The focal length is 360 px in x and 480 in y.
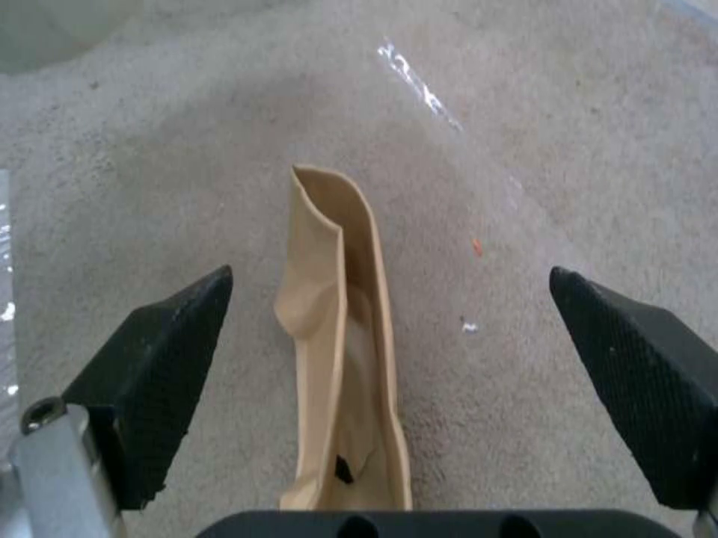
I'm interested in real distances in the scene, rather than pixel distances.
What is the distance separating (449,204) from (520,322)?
0.096m

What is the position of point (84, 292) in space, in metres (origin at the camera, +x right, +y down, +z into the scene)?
(-0.211, 0.014, 0.270)

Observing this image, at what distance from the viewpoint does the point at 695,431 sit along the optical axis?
0.070m

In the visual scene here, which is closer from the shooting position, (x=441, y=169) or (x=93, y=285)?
(x=93, y=285)

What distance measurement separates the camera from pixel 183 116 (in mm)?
364

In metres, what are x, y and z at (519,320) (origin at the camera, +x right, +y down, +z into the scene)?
(0.116, 0.029, 0.268)

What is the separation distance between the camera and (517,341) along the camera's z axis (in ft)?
0.853

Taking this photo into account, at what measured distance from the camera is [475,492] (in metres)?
0.217

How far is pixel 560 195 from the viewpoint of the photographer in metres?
0.317

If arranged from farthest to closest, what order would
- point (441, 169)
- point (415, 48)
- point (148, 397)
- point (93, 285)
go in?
point (415, 48) → point (441, 169) → point (93, 285) → point (148, 397)

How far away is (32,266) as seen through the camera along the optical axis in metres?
0.279

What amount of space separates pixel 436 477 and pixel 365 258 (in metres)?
0.113

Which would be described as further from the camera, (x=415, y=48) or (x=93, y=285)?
(x=415, y=48)

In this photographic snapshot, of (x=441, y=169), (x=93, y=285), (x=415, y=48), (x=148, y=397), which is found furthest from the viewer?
(x=415, y=48)

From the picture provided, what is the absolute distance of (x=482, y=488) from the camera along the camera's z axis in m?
0.218

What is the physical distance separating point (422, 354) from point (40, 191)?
346 mm

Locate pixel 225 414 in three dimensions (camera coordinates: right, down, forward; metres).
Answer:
(-0.090, 0.072, 0.236)

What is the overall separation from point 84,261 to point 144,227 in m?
0.047

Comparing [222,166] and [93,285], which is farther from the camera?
[222,166]

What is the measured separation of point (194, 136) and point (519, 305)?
31.7 centimetres

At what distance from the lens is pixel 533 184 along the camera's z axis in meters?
0.323

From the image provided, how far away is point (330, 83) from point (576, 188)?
0.251 meters

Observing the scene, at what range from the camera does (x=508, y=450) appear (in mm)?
228
